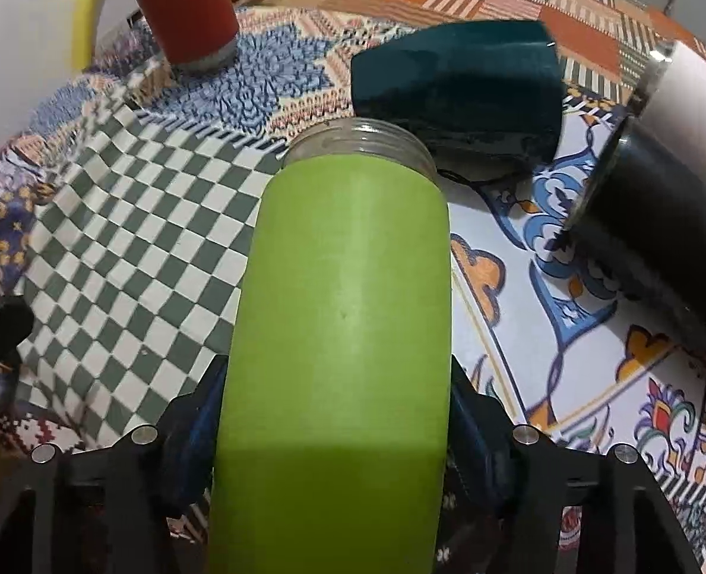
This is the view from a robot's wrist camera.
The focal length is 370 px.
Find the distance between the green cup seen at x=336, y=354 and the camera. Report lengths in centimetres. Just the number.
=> 7.6
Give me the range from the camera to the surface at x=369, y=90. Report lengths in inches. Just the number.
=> 5.3
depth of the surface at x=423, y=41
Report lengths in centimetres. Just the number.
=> 12.4
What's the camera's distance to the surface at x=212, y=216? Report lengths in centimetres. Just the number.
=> 16.9
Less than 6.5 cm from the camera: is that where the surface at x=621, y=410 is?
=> no
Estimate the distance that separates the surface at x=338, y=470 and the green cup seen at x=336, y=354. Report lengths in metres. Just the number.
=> 0.024
